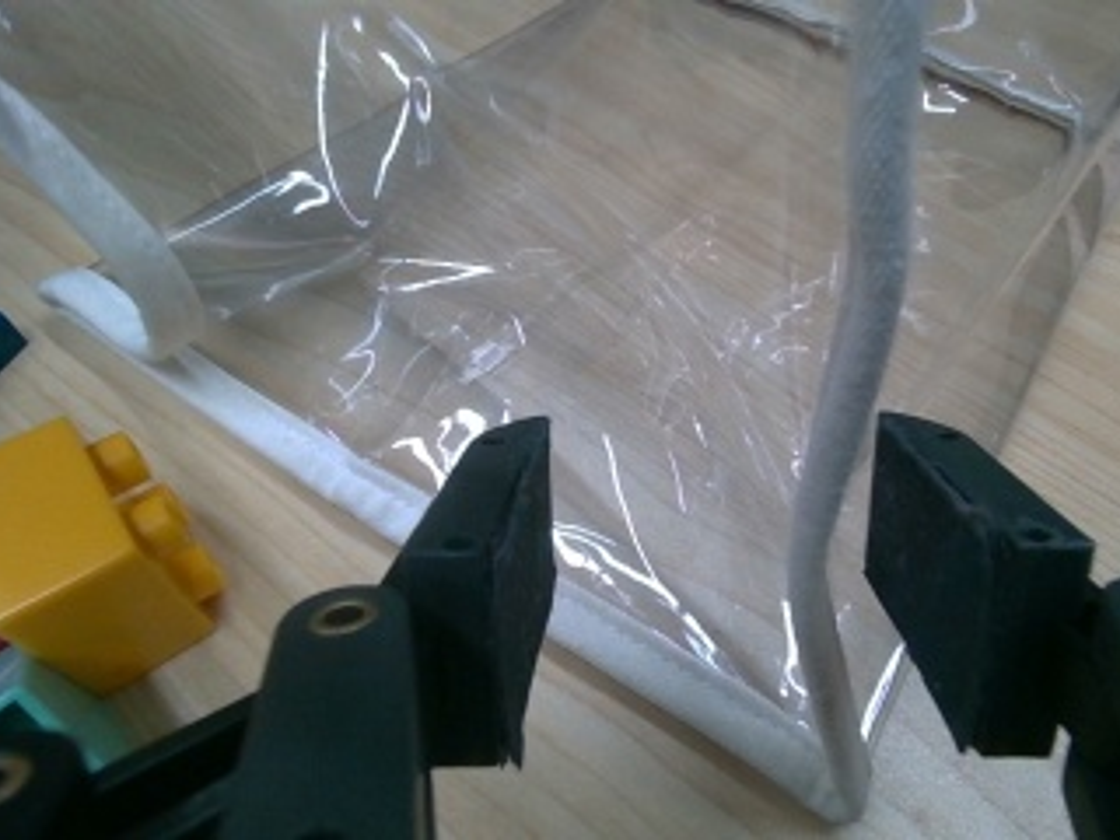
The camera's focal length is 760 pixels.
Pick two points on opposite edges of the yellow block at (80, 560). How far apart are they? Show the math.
True size: about 4.3 cm
Endpoints: (10, 437), (144, 671)
Size in the image = sqrt((144 - 10)^2 + (671 - 437)^2) = 270 px
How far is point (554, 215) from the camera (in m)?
0.208
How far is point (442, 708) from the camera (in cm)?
7.0
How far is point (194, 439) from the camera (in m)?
0.159
